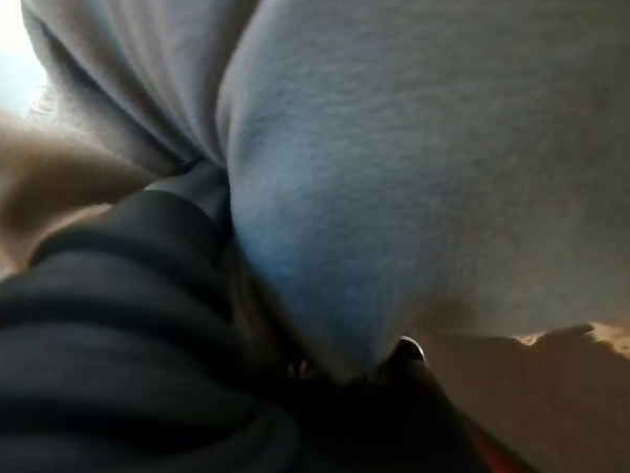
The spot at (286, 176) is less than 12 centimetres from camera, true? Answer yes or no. Yes
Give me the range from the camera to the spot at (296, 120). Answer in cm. Roughly 6.0 centimetres
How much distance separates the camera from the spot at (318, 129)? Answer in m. Roughly 0.059 metres
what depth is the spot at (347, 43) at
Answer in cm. Roughly 5.3 centimetres
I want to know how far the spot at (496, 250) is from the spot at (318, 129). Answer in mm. Roughly 42 millimetres
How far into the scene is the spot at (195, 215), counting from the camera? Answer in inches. Roughly 2.6 inches
